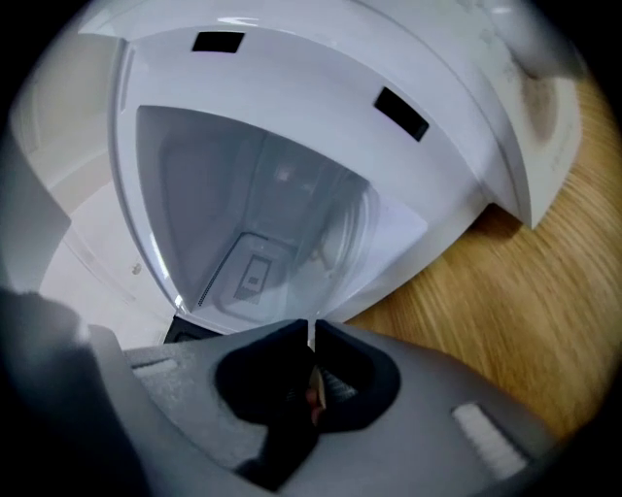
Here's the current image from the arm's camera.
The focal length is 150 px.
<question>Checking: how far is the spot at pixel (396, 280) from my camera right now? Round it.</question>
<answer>10 cm</answer>
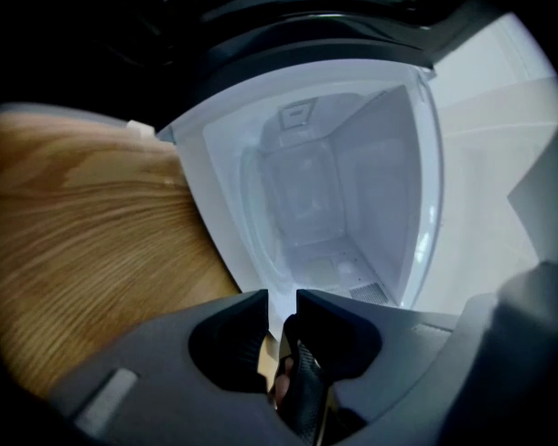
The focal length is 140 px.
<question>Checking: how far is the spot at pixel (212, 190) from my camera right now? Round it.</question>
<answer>9 cm</answer>
